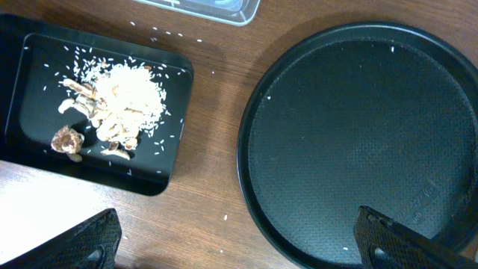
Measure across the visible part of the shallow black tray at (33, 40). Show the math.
Real span ≈ 19.5 cm
Edges: (67, 174), (99, 36)
Apparent span = √((99 - 67)² + (174 - 36)²) = 142 px
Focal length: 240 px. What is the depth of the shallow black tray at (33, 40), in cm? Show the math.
Distance from the camera = focal length × real span / apparent span = 240 × 19.5 / 142 = 33.0 cm
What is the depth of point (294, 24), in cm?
34.6
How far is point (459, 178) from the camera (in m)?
0.35
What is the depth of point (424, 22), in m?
0.34
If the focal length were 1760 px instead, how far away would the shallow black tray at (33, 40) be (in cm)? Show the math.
Distance from the camera = focal length × real span / apparent span = 1760 × 19.5 / 142 = 241.7 cm
